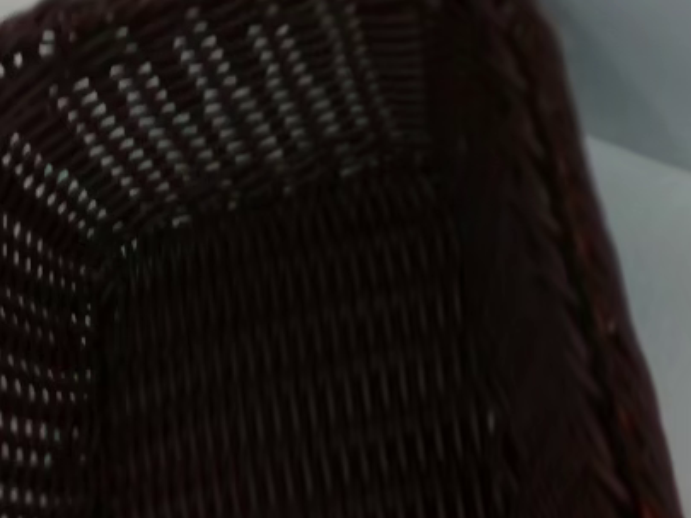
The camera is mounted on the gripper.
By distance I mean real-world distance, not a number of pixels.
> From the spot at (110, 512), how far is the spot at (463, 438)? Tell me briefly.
Somewhere around 145 mm.
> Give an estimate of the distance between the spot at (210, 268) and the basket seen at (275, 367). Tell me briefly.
About 59 mm, straight-line.
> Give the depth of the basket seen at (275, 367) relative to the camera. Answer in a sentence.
The basket seen at (275, 367) sits about 427 mm away.
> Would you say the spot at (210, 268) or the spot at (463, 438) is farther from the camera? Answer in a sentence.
I'd go with the spot at (210, 268).
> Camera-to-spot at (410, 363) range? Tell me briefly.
Looks like 410 mm.
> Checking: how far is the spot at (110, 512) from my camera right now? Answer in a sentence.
Its depth is about 420 mm.
